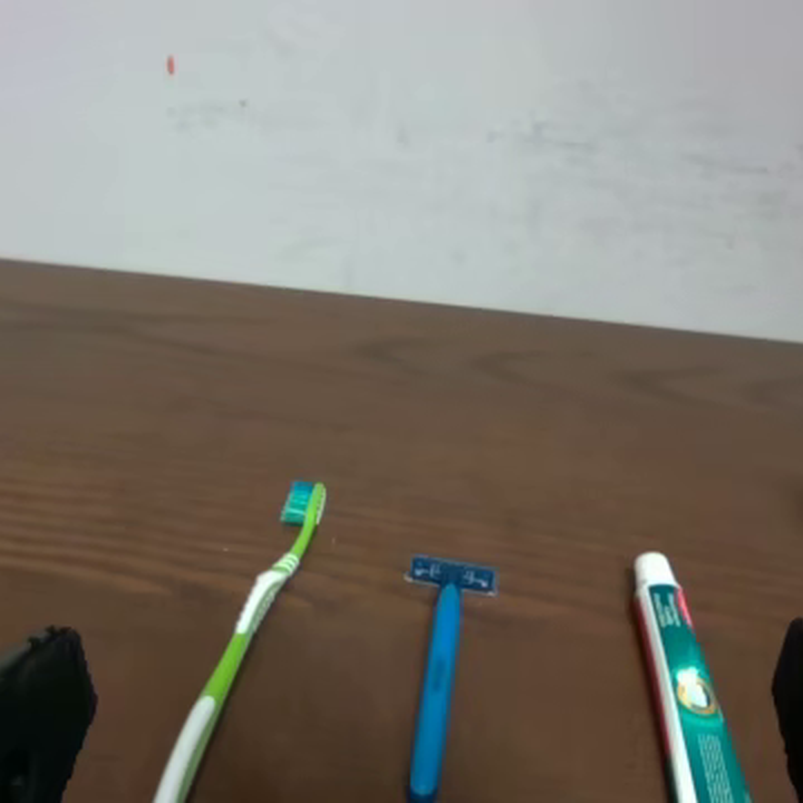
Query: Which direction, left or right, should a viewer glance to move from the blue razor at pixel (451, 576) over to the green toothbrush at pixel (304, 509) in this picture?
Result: Left
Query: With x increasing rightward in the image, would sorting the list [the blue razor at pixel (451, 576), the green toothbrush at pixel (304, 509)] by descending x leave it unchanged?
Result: Yes
